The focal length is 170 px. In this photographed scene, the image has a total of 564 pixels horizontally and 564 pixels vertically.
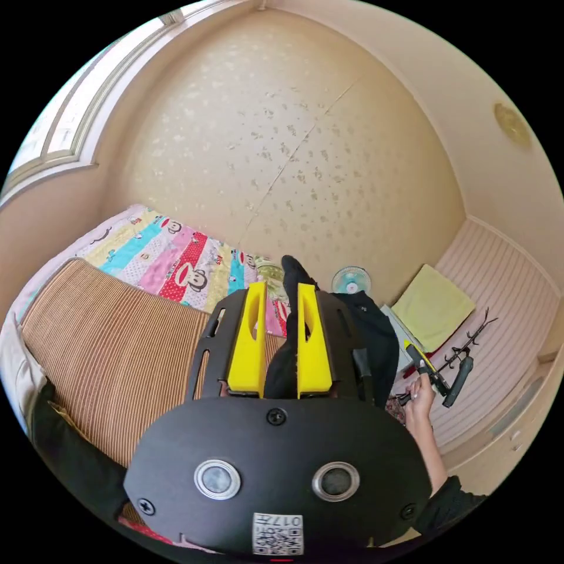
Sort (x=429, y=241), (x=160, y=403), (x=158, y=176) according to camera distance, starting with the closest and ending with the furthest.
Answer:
(x=160, y=403) < (x=158, y=176) < (x=429, y=241)

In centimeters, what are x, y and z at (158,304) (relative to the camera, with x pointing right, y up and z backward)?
(-52.9, -6.7, -57.5)

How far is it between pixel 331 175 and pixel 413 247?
1.313 metres

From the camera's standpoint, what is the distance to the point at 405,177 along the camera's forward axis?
1074 mm

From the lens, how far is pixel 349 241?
142.4cm

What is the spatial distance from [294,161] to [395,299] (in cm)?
209.2

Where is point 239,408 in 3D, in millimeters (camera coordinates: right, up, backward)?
(-16, -41, -48)

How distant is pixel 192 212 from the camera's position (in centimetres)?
107.9

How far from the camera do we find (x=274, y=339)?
2.693 ft

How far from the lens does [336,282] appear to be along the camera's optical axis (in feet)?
4.639

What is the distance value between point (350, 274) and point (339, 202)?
59.4cm

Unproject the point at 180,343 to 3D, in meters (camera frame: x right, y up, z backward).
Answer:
(-0.389, -0.206, -0.526)

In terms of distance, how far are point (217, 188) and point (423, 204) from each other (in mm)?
1953

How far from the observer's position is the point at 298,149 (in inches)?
36.19

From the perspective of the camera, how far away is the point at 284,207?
1171 millimetres

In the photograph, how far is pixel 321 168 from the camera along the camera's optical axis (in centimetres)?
102.0

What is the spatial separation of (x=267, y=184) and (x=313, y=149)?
1.394ft

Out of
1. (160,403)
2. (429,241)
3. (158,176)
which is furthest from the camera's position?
(429,241)

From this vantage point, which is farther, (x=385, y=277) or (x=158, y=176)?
(x=385, y=277)

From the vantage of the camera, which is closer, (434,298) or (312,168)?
(312,168)

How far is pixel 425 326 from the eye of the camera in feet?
5.201

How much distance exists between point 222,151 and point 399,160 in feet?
4.702
